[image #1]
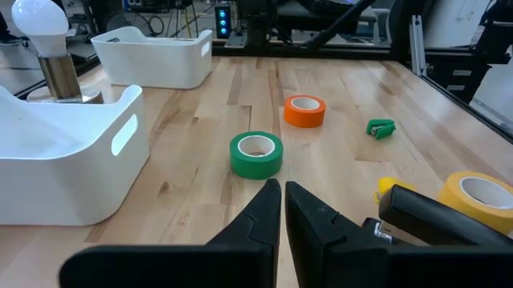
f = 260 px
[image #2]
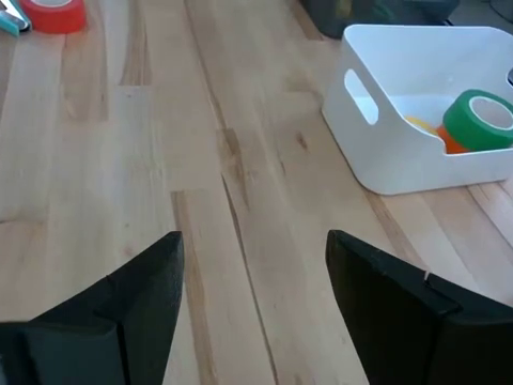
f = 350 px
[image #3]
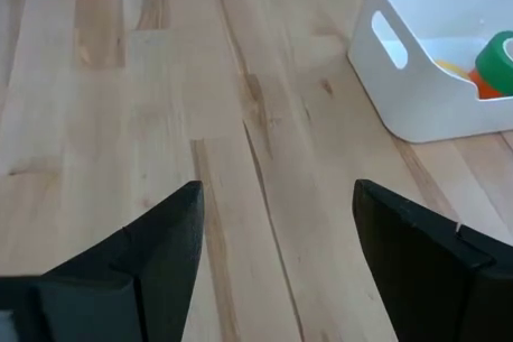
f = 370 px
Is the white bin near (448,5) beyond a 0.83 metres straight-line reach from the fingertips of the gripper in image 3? No
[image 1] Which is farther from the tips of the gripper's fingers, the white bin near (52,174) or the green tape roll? The green tape roll
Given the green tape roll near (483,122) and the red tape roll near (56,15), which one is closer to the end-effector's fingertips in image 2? The green tape roll
